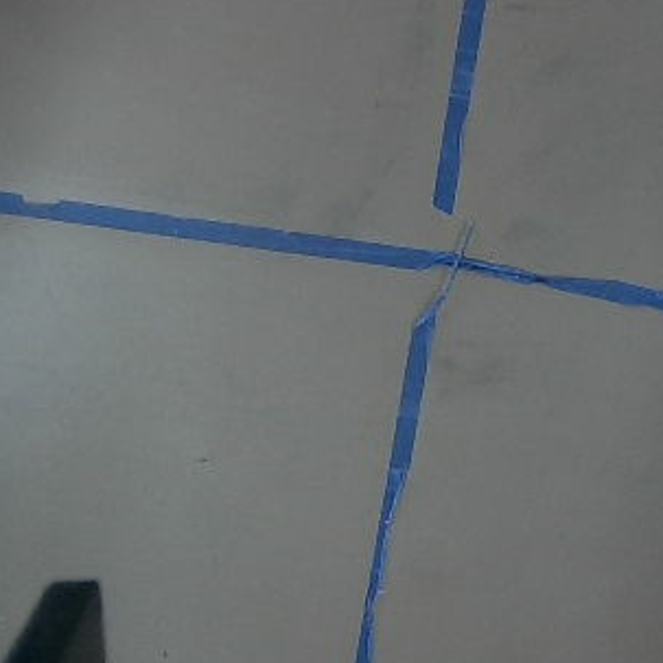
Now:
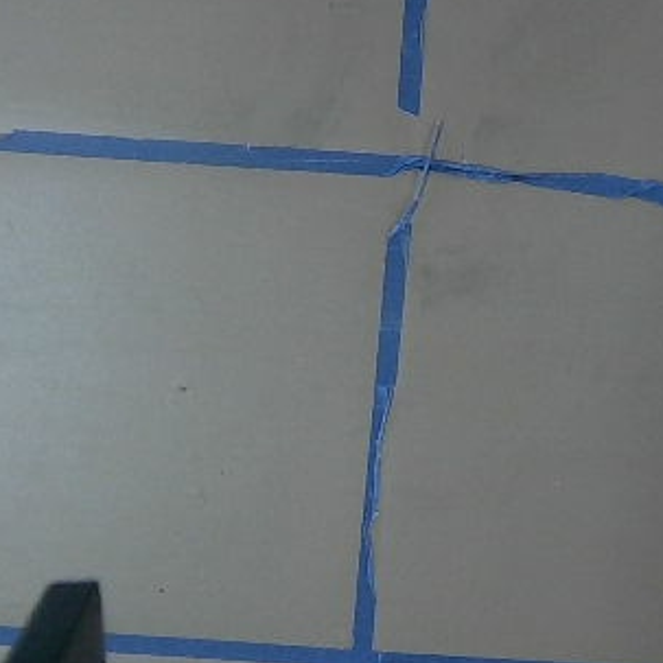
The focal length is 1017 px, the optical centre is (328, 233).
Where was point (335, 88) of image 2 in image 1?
[375, 183]
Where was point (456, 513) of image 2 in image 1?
[457, 595]
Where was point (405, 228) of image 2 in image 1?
[431, 320]
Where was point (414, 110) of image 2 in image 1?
[448, 209]
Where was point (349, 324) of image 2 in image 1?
[369, 408]
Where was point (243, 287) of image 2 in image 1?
[270, 366]
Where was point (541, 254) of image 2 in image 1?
[557, 354]
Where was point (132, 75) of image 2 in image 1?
[180, 156]
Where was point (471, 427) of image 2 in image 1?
[478, 514]
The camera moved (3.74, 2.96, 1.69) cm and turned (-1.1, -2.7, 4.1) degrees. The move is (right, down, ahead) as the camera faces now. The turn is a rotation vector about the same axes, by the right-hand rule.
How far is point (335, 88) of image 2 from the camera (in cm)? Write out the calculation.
In image 1: (375, 183)
Lens distortion: small
Without the rotation = (375, 183) rotated by (1.1, 2.7, -4.1) degrees = (419, 158)
Shift in x = 419 − 335 = 84 px
Pixels from centre = 419 − 328 = 91 px
Depth = (focal length × move right − pixels from centre × move ahead) ÷ shift = (1017 × 3.74 − 91 × 1.69) ÷ 84 = (3803.58 − 153.79) ÷ 84 = 3649.79 ÷ 84 = 43.4 cm
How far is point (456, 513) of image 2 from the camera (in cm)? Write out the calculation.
In image 1: (457, 595)
Lens distortion: small
Without the rotation = (457, 595) rotated by (1.1, 2.7, -4.1) degrees = (530, 564)
Shift in x = 530 − 456 = 74 px
Pixels from centre = 530 − 328 = 202 px
Depth = (focal length × move right − pixels from centre × move ahead) ÷ shift = (1017 × 3.74 − 202 × 1.69) ÷ 74 = (3803.58 − 341.38) ÷ 74 = 3462.2 ÷ 74 = 46.8 cm
